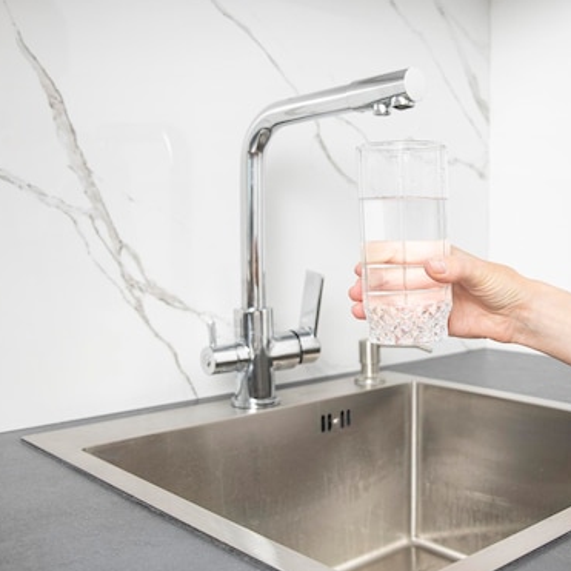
Q: For my lab report, what is the width of the glass of water at (404, 240)?
A: ~5.7cm
Q: Give me the depth of the faucet lever at (305, 331).
A: ~100.2cm
Q: how long is the kitchen faucet at (254, 307)
A: ~30.5cm
Q: Tell which is farther away: the glass of water at (404, 240) or the kitchen faucet at (254, 307).
A: the kitchen faucet
